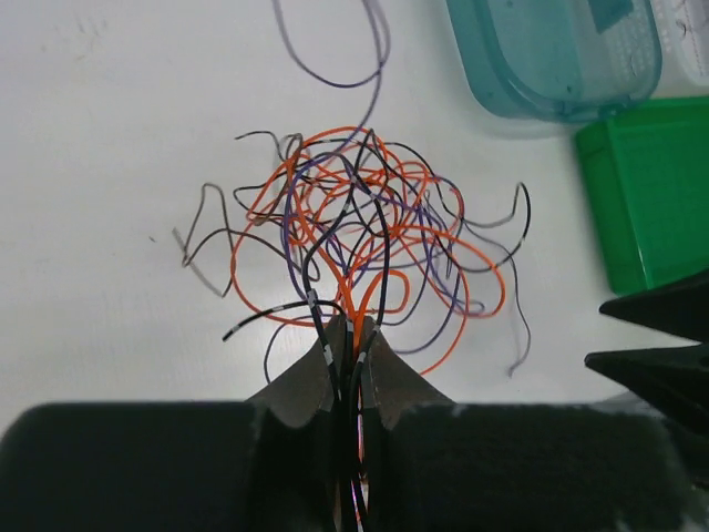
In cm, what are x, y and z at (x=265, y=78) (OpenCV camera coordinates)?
(-9.3, -19.8, 43.9)

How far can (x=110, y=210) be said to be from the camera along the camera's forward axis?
0.38 m

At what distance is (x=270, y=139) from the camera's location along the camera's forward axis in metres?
0.43

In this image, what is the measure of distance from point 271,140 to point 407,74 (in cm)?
18.0

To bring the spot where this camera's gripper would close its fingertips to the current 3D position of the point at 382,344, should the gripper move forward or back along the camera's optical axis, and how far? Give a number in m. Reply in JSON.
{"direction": "back", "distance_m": 0.037}

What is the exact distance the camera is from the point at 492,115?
525mm

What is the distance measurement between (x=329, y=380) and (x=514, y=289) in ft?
1.51

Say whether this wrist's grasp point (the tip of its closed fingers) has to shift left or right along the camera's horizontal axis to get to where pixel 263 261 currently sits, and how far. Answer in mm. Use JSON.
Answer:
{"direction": "left", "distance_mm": 89}

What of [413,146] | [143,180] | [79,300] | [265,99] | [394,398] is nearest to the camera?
[394,398]

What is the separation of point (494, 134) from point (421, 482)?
0.55m

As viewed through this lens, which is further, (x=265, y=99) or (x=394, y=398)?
(x=265, y=99)

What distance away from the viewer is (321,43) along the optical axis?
464 mm

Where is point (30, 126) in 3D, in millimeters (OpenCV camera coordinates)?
(-279, -125, 367)

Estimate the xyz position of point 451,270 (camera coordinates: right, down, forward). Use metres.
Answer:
(0.105, -0.002, 0.484)

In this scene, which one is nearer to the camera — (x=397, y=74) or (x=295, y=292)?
(x=295, y=292)

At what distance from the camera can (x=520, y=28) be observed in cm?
55.4

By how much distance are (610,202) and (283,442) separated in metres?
0.59

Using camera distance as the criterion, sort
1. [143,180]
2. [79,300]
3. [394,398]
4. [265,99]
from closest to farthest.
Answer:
1. [394,398]
2. [79,300]
3. [143,180]
4. [265,99]

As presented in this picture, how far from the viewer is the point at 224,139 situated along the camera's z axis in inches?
16.50

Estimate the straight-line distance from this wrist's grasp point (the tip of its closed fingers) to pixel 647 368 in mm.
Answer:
231

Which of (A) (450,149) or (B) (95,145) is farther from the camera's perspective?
(A) (450,149)

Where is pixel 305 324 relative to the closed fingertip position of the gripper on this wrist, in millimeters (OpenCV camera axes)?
(-49, 33, 274)

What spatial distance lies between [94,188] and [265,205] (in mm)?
148

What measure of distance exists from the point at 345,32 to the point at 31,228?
0.36 metres

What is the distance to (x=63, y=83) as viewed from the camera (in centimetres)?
37.9

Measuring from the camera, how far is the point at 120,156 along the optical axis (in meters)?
0.39

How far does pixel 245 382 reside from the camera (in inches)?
15.73
